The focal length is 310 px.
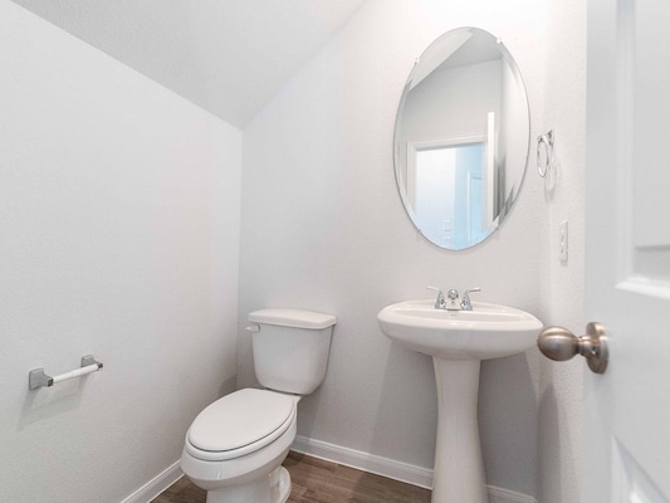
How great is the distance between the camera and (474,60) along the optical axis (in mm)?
1399

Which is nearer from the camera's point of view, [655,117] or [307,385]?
[655,117]

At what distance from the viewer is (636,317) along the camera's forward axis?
348 mm

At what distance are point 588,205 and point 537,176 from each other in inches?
36.8

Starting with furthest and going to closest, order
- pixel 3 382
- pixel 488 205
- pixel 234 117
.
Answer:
pixel 234 117 > pixel 488 205 > pixel 3 382

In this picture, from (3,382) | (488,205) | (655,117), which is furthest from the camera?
(488,205)

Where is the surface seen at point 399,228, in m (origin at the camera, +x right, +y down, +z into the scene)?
(0.30, -0.11, 1.50)

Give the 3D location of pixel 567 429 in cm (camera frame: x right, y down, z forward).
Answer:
(68, 52, 94)

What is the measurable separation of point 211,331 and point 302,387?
0.57 m

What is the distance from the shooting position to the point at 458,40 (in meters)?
1.42

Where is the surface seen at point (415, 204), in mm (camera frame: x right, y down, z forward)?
(374, -220, 1482)

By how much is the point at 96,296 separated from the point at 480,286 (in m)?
1.52

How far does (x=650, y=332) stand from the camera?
12.7 inches

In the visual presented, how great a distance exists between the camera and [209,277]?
1.63m

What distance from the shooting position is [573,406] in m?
0.89

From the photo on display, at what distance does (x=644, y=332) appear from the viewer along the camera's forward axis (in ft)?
1.09

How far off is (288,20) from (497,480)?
2.21 meters

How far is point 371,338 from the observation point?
154cm

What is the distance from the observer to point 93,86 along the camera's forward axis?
1107 millimetres

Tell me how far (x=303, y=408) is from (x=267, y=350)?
0.41m

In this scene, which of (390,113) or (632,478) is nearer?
(632,478)

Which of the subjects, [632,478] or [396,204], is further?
[396,204]

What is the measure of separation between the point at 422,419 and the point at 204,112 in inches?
72.0
